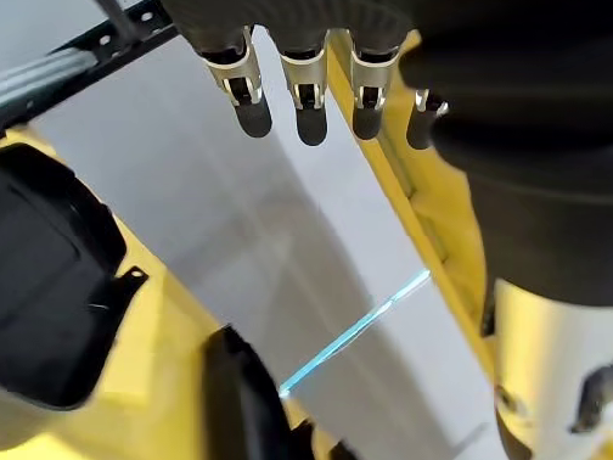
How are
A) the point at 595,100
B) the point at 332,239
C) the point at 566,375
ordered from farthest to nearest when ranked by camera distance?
the point at 332,239 > the point at 566,375 > the point at 595,100

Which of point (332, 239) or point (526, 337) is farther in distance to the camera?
point (332, 239)

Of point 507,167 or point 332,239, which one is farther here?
point 332,239

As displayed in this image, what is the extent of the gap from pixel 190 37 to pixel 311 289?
0.892 meters

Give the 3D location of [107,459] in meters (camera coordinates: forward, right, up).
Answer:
(0.211, -0.107, -0.125)

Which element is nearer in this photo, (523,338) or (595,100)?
(595,100)

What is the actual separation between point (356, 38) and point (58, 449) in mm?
231

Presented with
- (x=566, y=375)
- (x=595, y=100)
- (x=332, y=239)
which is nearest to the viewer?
(x=595, y=100)

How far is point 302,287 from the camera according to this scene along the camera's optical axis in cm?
96.3

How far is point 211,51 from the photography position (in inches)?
5.04

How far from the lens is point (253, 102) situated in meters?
0.172

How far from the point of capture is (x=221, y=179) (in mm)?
854

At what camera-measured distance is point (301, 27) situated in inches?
3.19

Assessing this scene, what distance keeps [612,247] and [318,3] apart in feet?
0.209

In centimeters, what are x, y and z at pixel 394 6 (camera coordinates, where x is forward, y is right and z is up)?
(5.9, 1.4, 3.4)

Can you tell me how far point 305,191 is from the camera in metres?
0.923

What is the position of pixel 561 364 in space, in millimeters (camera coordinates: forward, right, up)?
(67, 46, -24)

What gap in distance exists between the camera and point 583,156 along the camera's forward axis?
0.050 meters

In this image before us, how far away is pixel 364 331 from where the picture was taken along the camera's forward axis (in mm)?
1036

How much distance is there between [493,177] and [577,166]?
0.039 feet

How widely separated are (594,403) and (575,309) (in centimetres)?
2.2

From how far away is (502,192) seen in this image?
0.061 meters

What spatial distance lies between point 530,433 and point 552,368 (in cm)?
1.9
